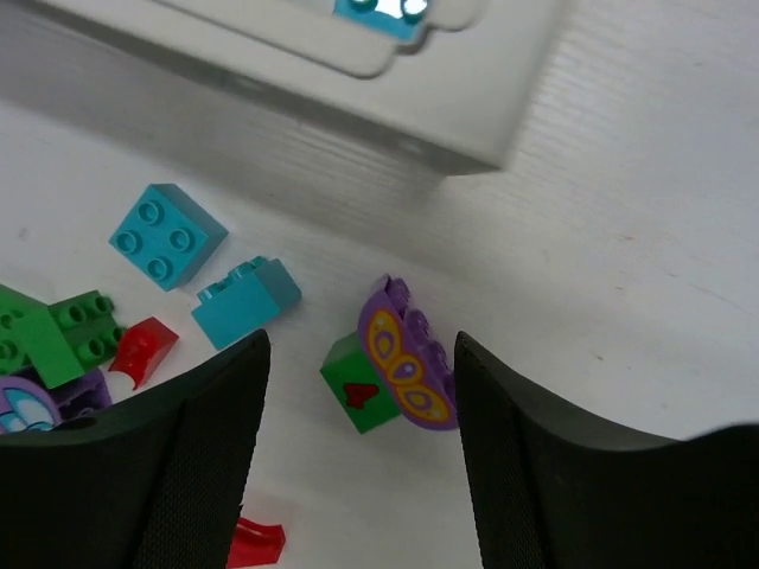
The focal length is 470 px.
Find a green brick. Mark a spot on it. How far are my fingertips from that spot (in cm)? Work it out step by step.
Where the fingertips would meet: at (360, 343), depth: about 14.9 cm
Green brick: at (346, 366), depth: about 18.0 cm
Forward = object depth - fingertip depth = 18.0 - 14.9 = 3.1 cm
Right of the fingertips: about -0.6 cm
Down from the fingertips: about 1.3 cm
Distance = sqrt(forward^2 + right^2 + down^2) = sqrt(3.1^2 + (-0.6)^2 + 1.3^2) = 3.4 cm
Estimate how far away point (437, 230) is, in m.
0.196
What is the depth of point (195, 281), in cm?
21.0
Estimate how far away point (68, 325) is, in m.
0.190
